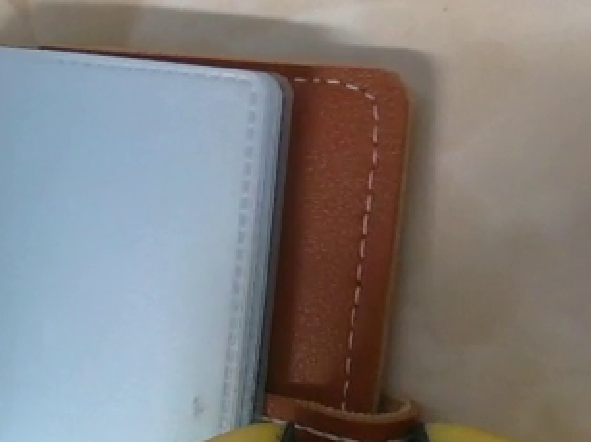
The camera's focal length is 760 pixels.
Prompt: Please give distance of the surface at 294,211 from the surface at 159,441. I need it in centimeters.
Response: Best guess: 3.4 cm.

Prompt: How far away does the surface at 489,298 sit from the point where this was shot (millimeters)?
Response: About 93 mm from the camera.

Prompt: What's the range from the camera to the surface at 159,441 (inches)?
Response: It's roughly 4.0 in from the lens.

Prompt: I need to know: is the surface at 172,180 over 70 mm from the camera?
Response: Yes.

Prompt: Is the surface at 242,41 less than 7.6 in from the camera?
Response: Yes.

